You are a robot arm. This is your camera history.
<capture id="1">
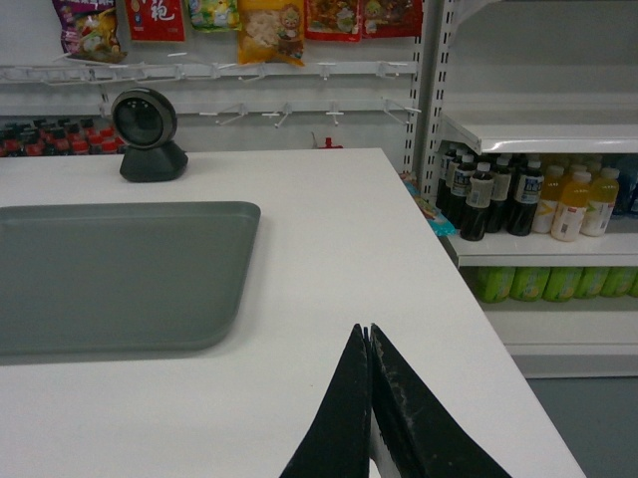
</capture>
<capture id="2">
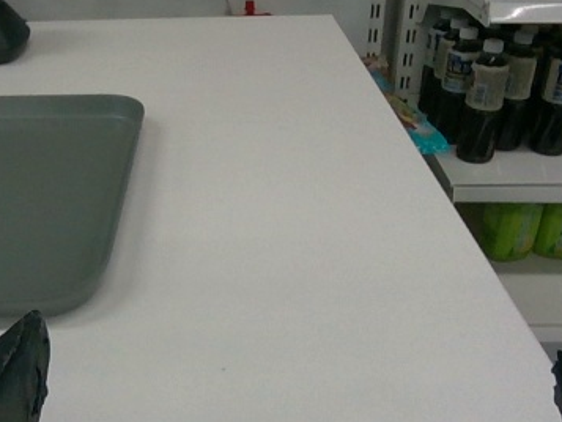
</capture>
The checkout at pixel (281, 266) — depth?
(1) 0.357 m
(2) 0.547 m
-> 1
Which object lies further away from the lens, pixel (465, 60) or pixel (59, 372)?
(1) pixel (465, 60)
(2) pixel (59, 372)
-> 1
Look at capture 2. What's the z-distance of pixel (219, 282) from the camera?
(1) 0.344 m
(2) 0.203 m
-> 1
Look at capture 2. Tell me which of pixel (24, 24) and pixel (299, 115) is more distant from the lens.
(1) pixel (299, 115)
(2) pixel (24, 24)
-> 2
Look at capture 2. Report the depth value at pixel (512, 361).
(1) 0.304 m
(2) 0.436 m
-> 1
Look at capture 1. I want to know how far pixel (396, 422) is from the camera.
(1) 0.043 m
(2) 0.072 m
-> 2
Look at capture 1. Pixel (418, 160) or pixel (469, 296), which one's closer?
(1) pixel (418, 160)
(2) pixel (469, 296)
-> 2
